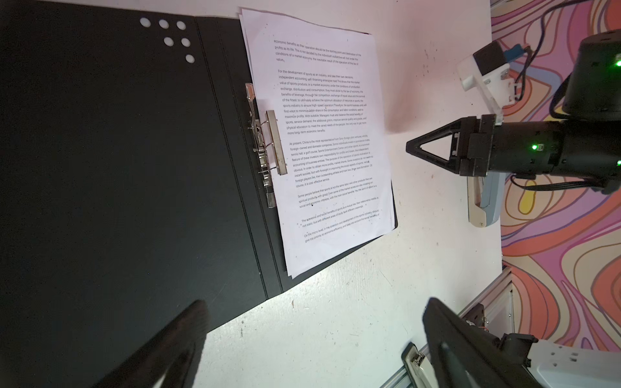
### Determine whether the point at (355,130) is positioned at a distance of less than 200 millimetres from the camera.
nope

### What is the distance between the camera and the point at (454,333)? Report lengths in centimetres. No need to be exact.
7 centimetres

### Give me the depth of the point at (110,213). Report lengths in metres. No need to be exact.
0.19 metres

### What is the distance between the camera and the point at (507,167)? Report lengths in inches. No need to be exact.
11 inches

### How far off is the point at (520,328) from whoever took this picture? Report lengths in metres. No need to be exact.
0.68 metres

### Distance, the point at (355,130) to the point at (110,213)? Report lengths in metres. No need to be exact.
0.30 metres

